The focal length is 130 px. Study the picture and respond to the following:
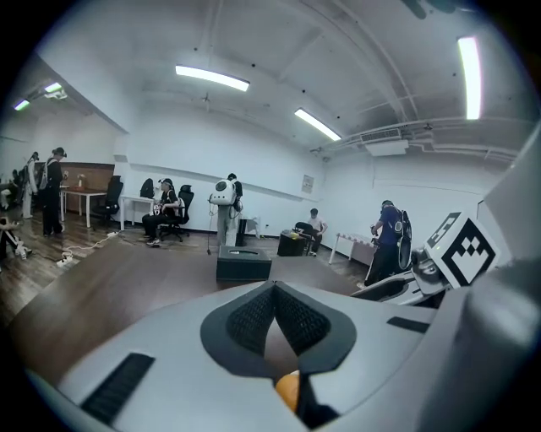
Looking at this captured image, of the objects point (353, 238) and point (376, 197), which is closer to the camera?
point (353, 238)

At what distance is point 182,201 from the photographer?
2521 millimetres

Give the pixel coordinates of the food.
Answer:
[287, 391]

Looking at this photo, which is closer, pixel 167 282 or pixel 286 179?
pixel 167 282

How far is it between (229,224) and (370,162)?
416.5 cm

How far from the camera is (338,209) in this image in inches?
157.01

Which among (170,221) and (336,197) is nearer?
(170,221)

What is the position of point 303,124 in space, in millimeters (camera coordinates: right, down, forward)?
(863, -2613, 3132)

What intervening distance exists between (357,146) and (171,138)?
5.24 m

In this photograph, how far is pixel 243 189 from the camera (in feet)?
11.78

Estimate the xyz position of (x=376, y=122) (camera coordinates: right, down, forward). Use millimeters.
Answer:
(2584, -2335, 2229)

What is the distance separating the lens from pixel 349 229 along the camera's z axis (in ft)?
11.75

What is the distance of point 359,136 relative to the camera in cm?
262.8

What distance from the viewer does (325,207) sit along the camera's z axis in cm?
449.0

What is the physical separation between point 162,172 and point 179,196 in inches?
36.53

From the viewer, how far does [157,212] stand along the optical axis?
2.20 meters

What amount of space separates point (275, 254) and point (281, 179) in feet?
7.63

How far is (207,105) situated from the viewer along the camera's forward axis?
225.9cm
